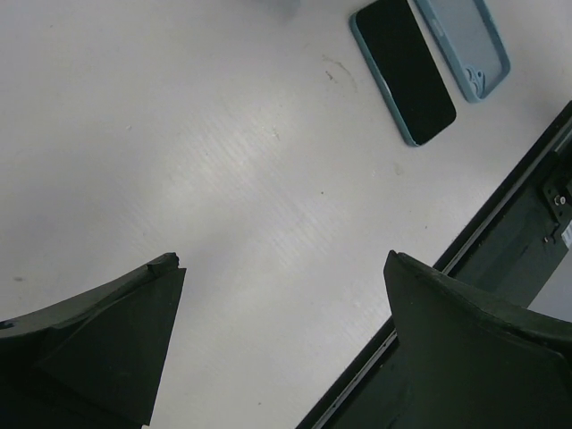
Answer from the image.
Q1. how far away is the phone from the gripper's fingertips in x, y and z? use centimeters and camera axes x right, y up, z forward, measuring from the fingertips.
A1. (10.3, 20.3, 20.2)

